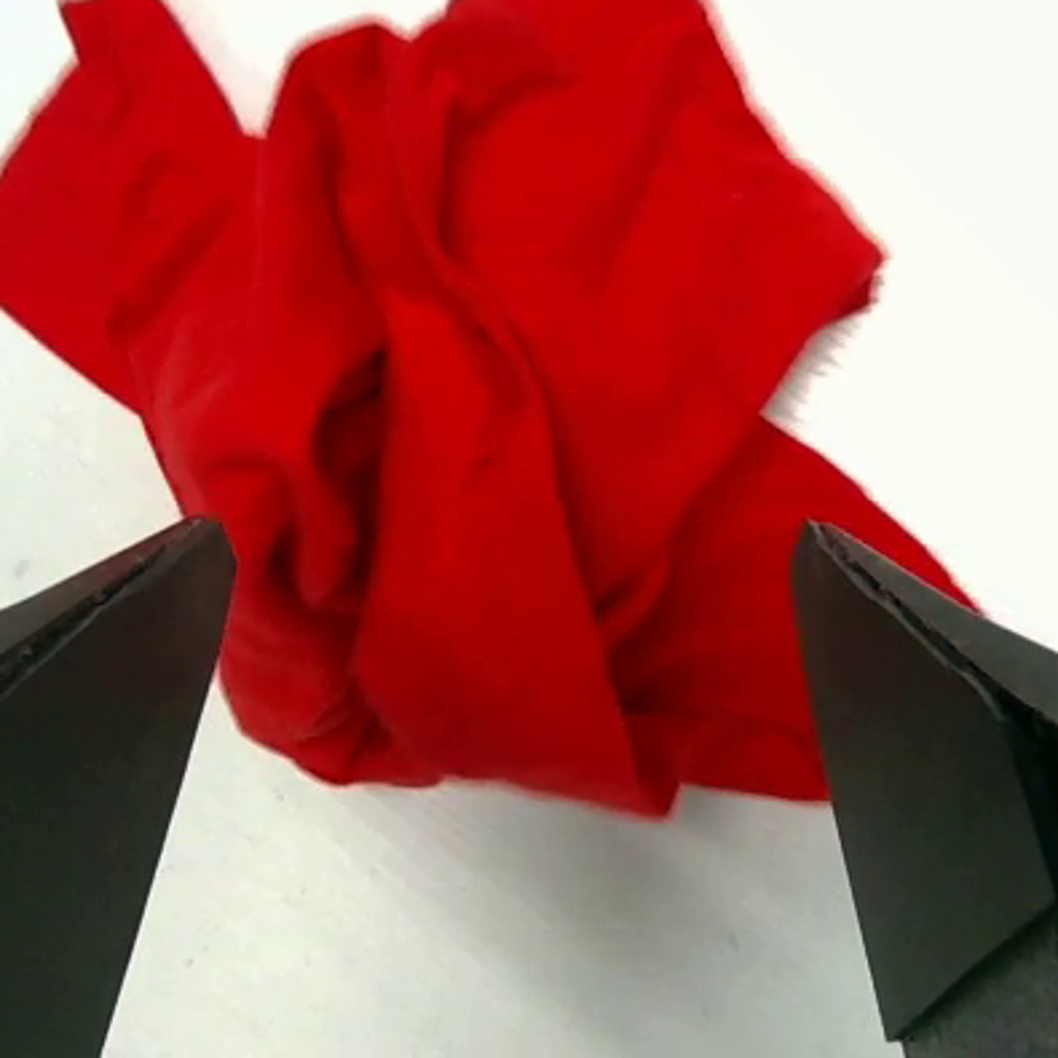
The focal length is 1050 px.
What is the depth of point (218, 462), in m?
0.210
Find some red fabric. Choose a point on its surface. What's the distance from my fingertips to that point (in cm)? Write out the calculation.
Where the fingertips would meet: pixel (508, 548), depth ≈ 14.9 cm
Red fabric: pixel (454, 336), depth ≈ 22.4 cm
Forward = object depth - fingertip depth = 22.4 - 14.9 = 7.5 cm
Right of the fingertips ≈ -1.5 cm
Down from the fingertips ≈ -3.7 cm
Straight-line distance = sqrt(forward^2 + right^2 + down^2) = sqrt(7.5^2 + (-1.5)^2 + (-3.7)^2) = 8.5 cm
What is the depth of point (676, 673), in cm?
28.7
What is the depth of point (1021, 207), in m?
0.296
